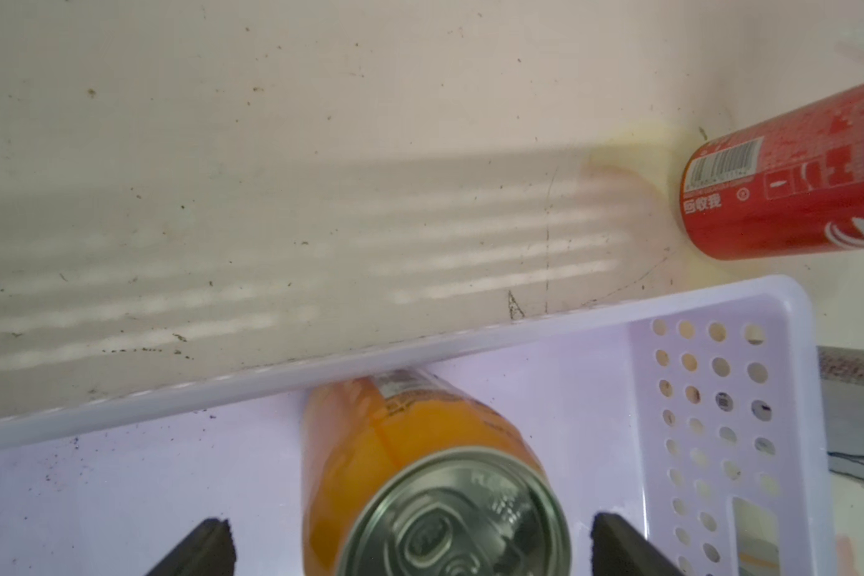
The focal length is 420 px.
Is the red can at pixel column 856, row 159 sitting left or right of the fingertips? Use a full sentence. The red can at pixel column 856, row 159 is positioned to the gripper's right.
Tell me the along-axis distance from the gripper's tips to the red can at pixel column 856, row 159. Use a full sentence. The red can at pixel column 856, row 159 lies ahead of the gripper tips, along the gripper axis, by 10.5 cm.
From the camera, how far is the orange can at pixel column 436, row 521? Use a full sentence. The depth of the orange can at pixel column 436, row 521 is 9.0 cm.
What is the vertical displacement of the orange can at pixel column 436, row 521 from the gripper axis in the gripper's own frame? Use a full sentence. In tool coordinates, the vertical delta from the gripper's pointing axis to the orange can at pixel column 436, row 521 is 0.8 cm up.
How far up or down in the gripper frame must the TCP shift to be aligned with the red can at pixel column 856, row 159? Use a full sentence. From the hand camera's perspective, the red can at pixel column 856, row 159 is offset from the gripper centerline by 6.1 cm up.
By how much, and which way, is the orange can at pixel column 436, row 521 off to the side of the gripper? Use a full sentence. Seen from the wrist camera, the orange can at pixel column 436, row 521 is offset from the fingertips by 0.5 cm to the right.
